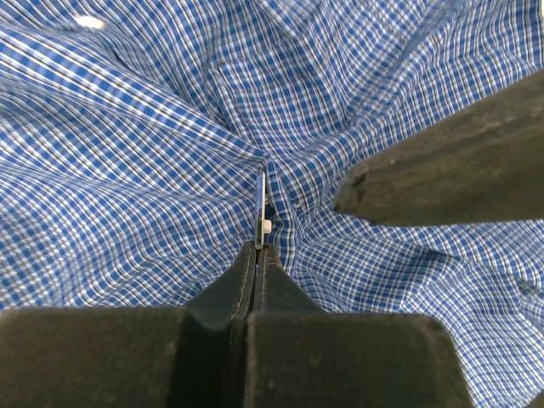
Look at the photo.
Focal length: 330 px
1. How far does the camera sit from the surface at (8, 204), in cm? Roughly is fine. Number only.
19
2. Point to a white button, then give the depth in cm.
(266, 226), 15 centimeters
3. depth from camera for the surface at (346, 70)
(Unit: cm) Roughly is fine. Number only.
20
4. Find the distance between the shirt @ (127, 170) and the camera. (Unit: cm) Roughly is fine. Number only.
20
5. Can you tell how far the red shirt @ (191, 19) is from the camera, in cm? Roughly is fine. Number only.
Red shirt not found
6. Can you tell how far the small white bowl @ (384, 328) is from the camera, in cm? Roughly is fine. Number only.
No small white bowl visible
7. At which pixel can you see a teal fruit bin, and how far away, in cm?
Can't see any teal fruit bin
